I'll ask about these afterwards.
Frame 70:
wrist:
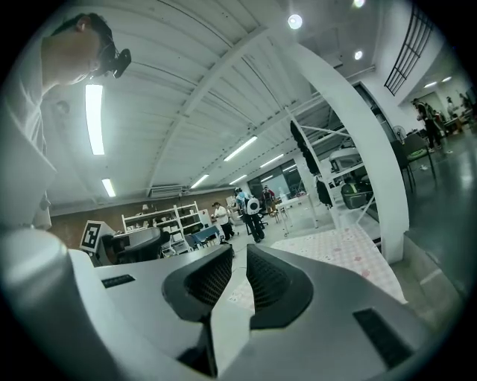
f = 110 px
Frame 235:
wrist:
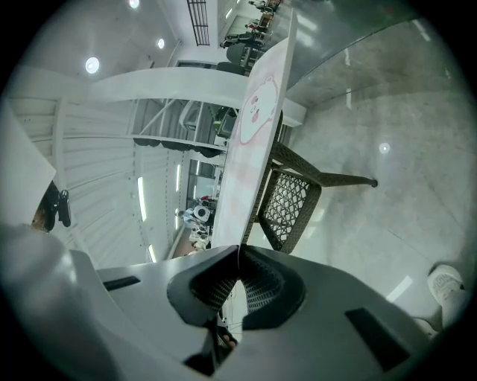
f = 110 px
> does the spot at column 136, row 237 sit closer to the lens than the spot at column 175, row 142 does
no
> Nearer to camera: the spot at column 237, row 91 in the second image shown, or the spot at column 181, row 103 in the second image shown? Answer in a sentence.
Of the spot at column 237, row 91 in the second image shown and the spot at column 181, row 103 in the second image shown, nearest the camera position is the spot at column 237, row 91 in the second image shown.
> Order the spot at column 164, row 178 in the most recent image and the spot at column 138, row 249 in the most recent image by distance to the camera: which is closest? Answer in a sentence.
Looking at the spot at column 164, row 178 in the most recent image and the spot at column 138, row 249 in the most recent image, what sits nearer the lens is the spot at column 138, row 249 in the most recent image.
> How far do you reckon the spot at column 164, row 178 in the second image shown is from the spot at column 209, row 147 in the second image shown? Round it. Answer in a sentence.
As the crow flies, the spot at column 164, row 178 in the second image shown to the spot at column 209, row 147 in the second image shown is 3.9 m.
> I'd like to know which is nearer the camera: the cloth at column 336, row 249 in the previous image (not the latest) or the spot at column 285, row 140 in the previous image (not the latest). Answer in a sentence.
Of the cloth at column 336, row 249 in the previous image (not the latest) and the spot at column 285, row 140 in the previous image (not the latest), nearest the camera position is the cloth at column 336, row 249 in the previous image (not the latest).
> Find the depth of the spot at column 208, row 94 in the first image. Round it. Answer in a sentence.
As far as I can tell, the spot at column 208, row 94 in the first image is 1.5 m from the camera.
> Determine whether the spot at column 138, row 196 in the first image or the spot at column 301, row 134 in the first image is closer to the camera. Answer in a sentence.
The spot at column 138, row 196 in the first image and the spot at column 301, row 134 in the first image differ in depth, and the closer of them is the spot at column 301, row 134 in the first image.
